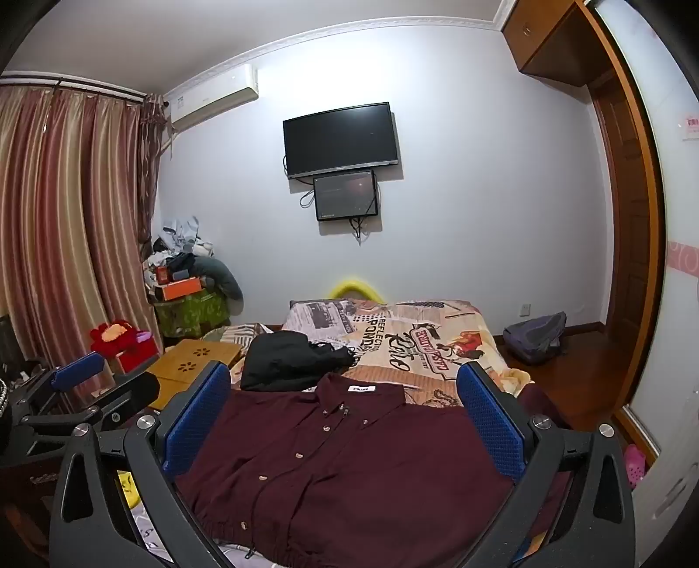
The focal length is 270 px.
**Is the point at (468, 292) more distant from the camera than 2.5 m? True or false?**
False

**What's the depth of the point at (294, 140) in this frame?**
1.58 m

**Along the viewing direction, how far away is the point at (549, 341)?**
1.27 m

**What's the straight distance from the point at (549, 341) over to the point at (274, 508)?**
1.71 m

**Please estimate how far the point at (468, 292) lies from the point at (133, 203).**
2.62 m

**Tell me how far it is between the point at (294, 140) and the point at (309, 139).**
0.10 m

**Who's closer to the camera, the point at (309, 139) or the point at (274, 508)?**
The point at (274, 508)

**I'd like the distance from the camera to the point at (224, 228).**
1.91 m

